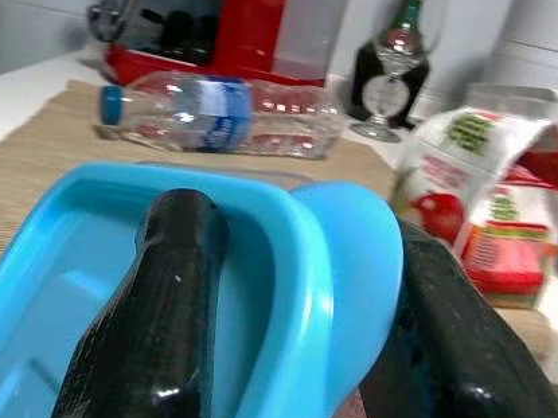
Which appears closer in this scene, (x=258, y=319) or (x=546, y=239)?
(x=258, y=319)

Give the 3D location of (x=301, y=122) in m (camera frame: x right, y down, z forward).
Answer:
(0.020, -0.077, 0.484)

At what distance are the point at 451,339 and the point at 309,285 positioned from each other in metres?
0.020

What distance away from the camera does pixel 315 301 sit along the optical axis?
76 mm

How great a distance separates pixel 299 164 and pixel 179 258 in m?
0.395

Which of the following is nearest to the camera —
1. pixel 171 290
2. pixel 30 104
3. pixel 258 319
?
pixel 171 290

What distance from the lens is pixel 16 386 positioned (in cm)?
14.0

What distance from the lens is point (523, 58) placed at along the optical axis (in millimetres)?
619

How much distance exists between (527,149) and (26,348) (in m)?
0.248

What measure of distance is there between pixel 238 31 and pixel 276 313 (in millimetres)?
540

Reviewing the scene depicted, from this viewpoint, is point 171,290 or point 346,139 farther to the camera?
point 346,139

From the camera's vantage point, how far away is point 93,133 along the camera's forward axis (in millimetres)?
410

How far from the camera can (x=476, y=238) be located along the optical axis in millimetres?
282

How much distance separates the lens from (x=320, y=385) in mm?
75

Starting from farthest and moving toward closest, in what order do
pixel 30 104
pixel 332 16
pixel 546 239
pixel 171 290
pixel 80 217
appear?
pixel 332 16 → pixel 30 104 → pixel 546 239 → pixel 80 217 → pixel 171 290

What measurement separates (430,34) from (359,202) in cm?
63.8

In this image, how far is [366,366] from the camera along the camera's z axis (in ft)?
0.249

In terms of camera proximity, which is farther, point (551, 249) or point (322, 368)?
point (551, 249)

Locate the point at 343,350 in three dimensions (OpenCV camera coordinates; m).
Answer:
(0.009, 0.019, 0.076)

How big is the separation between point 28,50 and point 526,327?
2.546 ft

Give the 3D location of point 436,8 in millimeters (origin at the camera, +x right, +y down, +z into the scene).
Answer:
(195, -249, 674)

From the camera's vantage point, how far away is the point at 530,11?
61.7 centimetres

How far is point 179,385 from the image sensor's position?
58 millimetres
